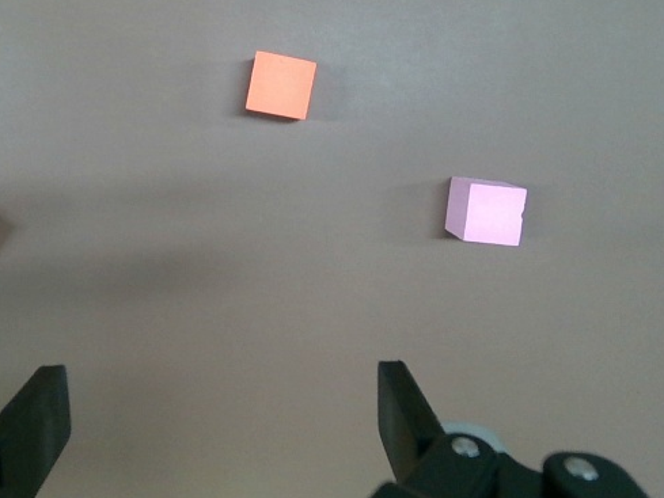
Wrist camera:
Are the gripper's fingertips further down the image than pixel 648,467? No.
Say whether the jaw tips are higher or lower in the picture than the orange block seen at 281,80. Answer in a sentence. The jaw tips are lower in the picture.
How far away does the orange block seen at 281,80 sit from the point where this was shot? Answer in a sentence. In camera coordinates, the orange block seen at 281,80 has a depth of 21.0 inches.
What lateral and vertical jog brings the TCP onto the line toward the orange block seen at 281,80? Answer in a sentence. The end effector points straight at the orange block seen at 281,80 after shifting 1.4 inches right and 4.5 inches up.
